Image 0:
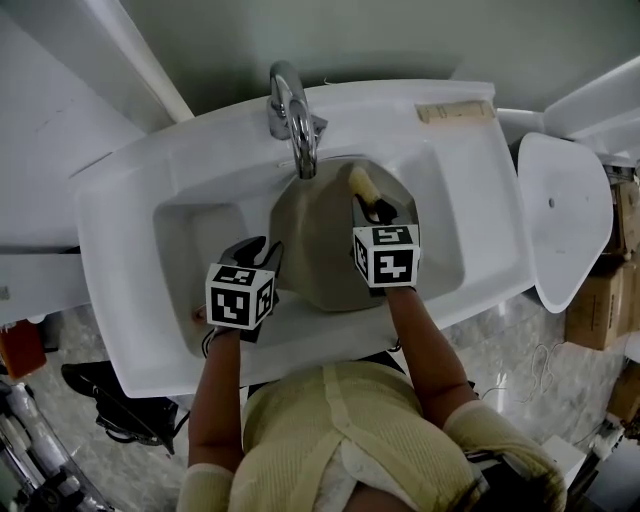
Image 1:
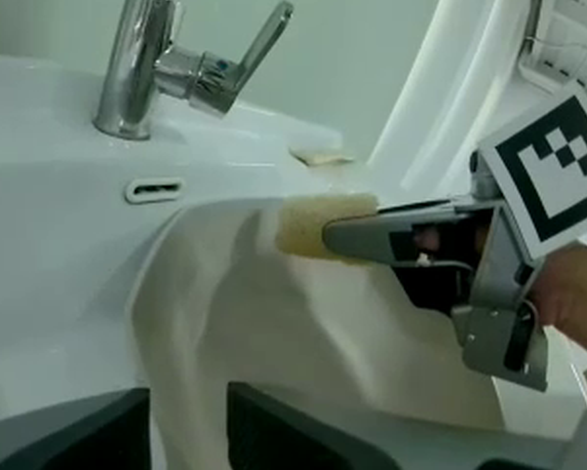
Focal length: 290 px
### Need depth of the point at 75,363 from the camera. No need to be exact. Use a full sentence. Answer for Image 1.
Relative to the camera, the point at 75,363 sits at a depth of 0.16 m.

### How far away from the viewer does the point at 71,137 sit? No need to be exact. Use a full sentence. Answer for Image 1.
Seen from the camera, the point at 71,137 lies at a depth of 0.15 m.

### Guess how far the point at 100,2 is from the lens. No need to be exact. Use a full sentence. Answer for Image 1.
The distance from the camera to the point at 100,2 comes out to 0.26 m.

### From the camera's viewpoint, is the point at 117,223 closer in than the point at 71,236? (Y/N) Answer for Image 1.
N

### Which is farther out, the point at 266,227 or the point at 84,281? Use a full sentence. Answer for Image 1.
Ranking the point at 266,227 and the point at 84,281 by depth, the farther comes out as the point at 266,227.

